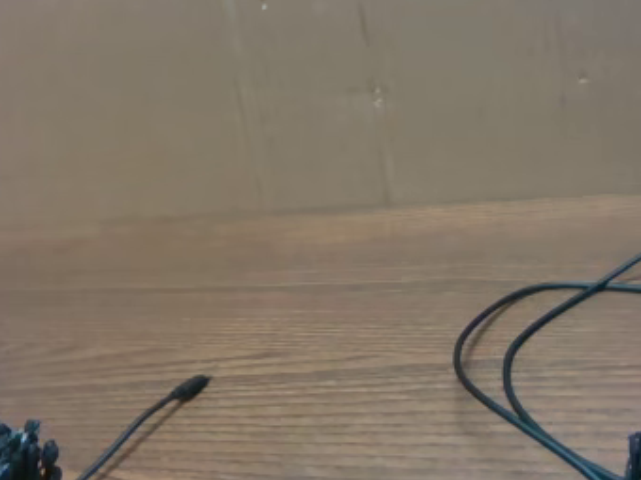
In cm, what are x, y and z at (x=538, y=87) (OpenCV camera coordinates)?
(20.3, -14.2, 56.1)

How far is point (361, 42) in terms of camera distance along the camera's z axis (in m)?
0.592

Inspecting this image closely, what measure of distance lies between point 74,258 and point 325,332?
0.364 m

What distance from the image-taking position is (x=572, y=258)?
48.9cm

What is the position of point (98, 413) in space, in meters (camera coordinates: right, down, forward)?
(-0.153, 0.120, 0.429)

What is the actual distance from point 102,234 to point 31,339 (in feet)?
0.747

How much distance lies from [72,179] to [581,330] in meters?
0.626

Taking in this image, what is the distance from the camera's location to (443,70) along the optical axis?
0.580 meters

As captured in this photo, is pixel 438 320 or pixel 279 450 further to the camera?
pixel 438 320

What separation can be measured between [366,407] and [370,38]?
36.5cm

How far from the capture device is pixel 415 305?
0.474m

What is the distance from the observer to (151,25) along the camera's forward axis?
651 mm

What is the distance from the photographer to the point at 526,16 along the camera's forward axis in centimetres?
53.7

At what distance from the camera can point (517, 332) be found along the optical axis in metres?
0.419

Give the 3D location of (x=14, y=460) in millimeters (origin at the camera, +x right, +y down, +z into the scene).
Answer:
(-44, 32, 89)

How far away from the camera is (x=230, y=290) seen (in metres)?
0.555

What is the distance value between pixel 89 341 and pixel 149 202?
270 mm

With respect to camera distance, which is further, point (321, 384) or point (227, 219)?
point (227, 219)

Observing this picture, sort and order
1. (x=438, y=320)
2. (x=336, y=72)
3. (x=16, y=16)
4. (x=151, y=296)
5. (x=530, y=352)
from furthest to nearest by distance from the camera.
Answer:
(x=16, y=16) → (x=336, y=72) → (x=151, y=296) → (x=438, y=320) → (x=530, y=352)

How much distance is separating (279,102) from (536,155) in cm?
26.6

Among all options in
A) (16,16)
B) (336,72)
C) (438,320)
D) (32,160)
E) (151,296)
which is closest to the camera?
(438,320)

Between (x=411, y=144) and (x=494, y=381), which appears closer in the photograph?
(x=494, y=381)

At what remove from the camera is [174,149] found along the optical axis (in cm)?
71.1
